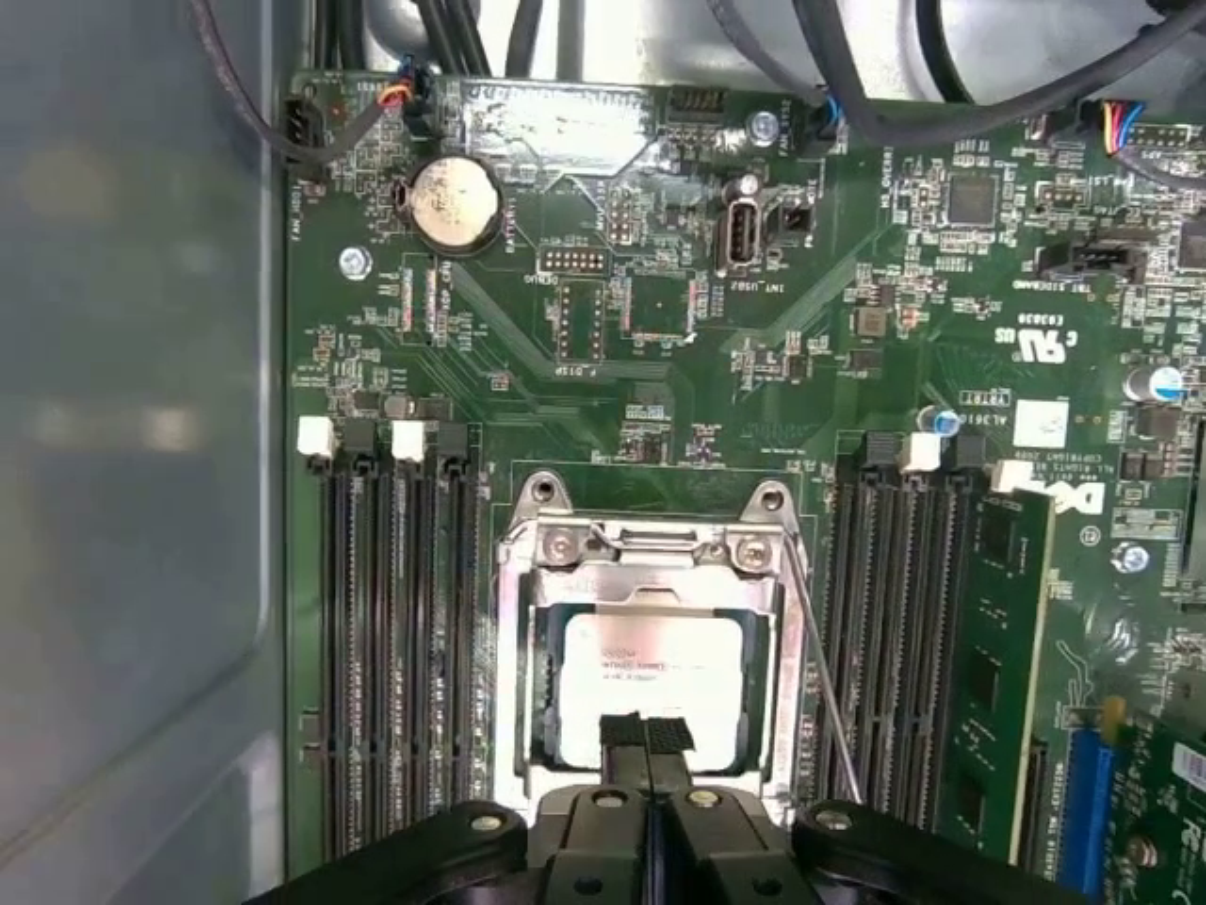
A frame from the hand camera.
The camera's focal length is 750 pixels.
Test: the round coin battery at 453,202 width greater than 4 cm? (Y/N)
N

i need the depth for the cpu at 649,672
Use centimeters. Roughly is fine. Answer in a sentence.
The z-distance from the camera to the cpu at 649,672 is 18 cm.

